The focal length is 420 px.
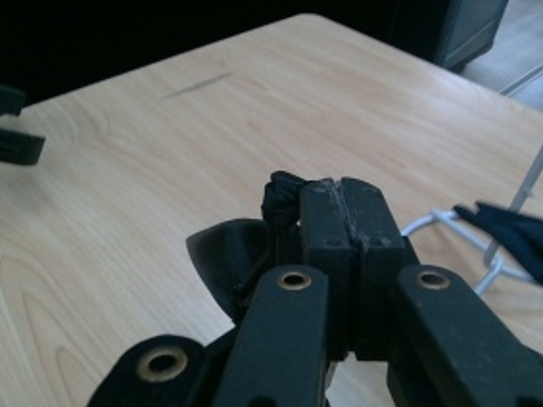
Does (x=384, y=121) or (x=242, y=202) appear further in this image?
(x=384, y=121)

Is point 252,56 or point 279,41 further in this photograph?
point 279,41

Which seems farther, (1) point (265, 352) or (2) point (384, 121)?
(2) point (384, 121)

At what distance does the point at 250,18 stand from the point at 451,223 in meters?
1.105

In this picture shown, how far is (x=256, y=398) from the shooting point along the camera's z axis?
0.159 ft

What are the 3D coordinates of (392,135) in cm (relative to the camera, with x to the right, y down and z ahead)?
(11.5, -6.5, 38.7)

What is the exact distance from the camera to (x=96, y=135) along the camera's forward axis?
388 mm

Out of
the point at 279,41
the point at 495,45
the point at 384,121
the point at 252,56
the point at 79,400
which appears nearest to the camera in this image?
the point at 79,400

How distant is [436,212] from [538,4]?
2.900 meters

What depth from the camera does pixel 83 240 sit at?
302 millimetres

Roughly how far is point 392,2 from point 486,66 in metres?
0.860

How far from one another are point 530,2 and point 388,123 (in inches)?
110.23

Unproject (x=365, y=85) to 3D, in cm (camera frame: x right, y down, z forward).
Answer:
(10.4, -13.1, 45.1)

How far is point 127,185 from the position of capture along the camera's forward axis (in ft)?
1.119

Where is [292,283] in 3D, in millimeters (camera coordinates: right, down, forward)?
(4, 14, 72)

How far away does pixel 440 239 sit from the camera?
297mm

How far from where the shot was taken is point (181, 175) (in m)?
0.349

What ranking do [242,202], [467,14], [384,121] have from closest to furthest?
1. [242,202]
2. [384,121]
3. [467,14]

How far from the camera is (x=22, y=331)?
254 millimetres

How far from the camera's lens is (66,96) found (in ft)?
1.426

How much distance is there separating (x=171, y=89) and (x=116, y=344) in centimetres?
28.2

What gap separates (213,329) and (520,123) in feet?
1.176

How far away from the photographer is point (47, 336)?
0.251 metres
